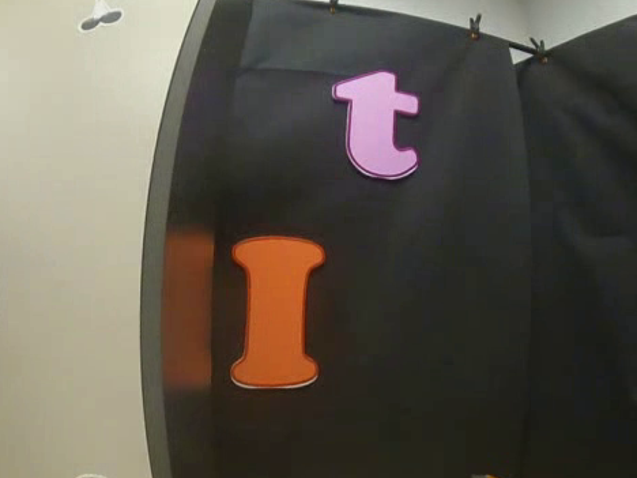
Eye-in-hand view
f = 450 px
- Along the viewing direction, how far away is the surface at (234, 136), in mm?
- I'd say 894mm.
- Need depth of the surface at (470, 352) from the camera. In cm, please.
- 84.2cm.
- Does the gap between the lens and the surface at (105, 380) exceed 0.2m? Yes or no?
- yes
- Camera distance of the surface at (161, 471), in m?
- Roughly 0.294m.
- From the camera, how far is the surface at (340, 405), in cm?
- The depth is 79.8cm.
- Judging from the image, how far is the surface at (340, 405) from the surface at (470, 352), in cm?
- It's about 30.1cm.
